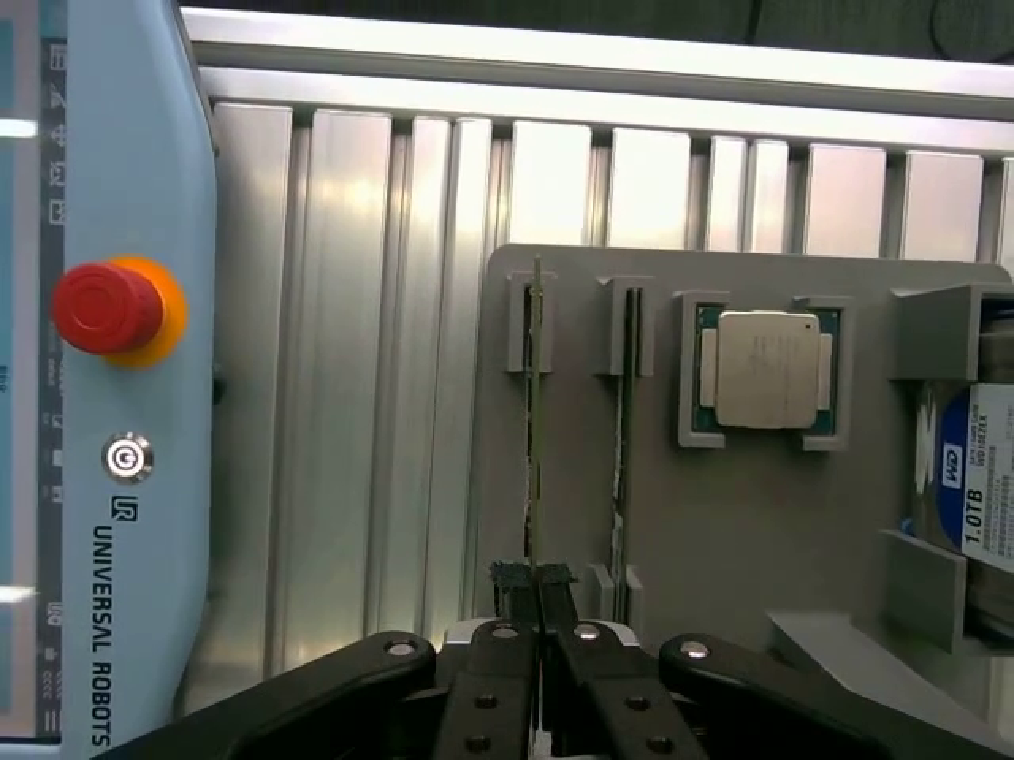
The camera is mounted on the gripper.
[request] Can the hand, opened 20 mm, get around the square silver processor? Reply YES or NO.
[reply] NO.
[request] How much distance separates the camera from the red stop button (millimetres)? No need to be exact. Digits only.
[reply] 189
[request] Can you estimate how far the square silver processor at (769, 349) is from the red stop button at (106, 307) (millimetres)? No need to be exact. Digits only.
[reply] 223
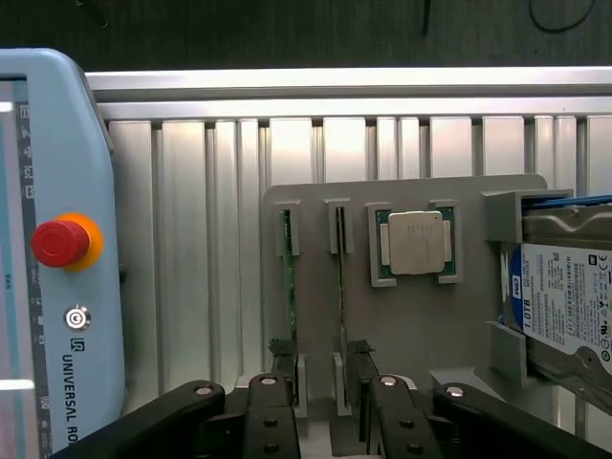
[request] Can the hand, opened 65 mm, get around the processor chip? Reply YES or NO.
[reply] YES.
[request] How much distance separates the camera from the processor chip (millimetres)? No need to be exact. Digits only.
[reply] 259
